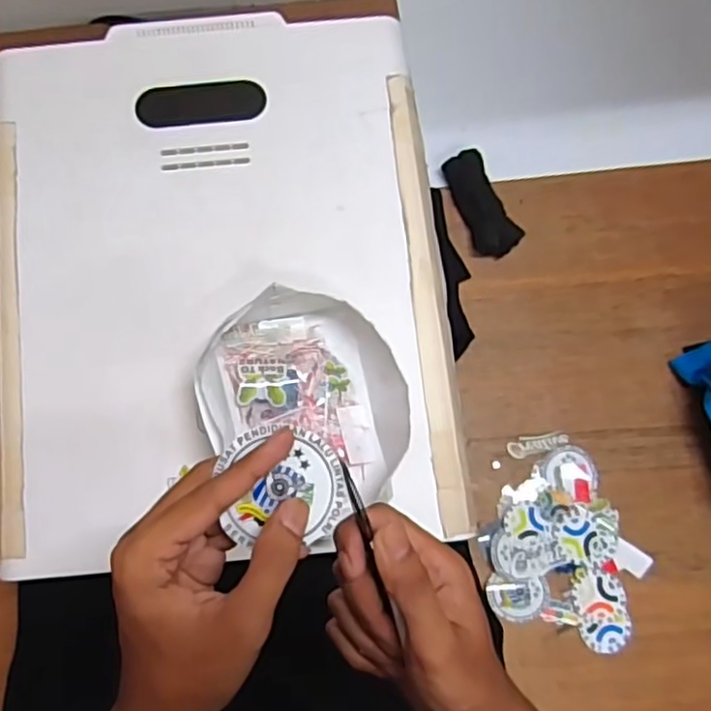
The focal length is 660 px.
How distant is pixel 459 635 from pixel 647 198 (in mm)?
677

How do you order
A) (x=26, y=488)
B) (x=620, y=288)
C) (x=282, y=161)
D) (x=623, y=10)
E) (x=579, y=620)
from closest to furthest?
(x=26, y=488) < (x=282, y=161) < (x=579, y=620) < (x=620, y=288) < (x=623, y=10)

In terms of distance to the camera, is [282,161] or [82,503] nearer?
[82,503]

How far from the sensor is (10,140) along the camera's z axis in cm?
60.4

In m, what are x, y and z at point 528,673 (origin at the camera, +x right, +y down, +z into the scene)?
(0.173, 0.327, 0.687)

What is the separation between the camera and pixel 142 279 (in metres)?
0.587

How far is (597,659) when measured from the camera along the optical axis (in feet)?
2.307

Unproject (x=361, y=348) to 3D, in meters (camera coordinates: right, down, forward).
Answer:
(0.002, -0.004, 0.578)

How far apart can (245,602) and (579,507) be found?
20.95 inches

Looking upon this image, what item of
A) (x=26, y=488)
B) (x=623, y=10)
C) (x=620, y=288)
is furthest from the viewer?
(x=623, y=10)

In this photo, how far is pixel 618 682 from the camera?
70.1 cm

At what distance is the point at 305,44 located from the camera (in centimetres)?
64.6

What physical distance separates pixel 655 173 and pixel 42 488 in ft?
2.484

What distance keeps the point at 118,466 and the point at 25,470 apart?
0.258ft

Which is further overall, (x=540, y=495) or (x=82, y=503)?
(x=540, y=495)

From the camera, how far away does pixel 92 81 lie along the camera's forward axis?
2.045 ft

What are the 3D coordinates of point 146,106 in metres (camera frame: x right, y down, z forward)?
(-0.201, -0.235, 0.627)

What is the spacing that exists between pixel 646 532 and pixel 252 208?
21.02 inches

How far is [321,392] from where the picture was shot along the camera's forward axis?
560mm

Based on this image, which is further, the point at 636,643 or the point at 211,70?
the point at 636,643

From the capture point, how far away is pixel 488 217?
2.642ft

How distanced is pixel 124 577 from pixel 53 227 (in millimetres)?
410

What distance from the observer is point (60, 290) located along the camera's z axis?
0.568 m
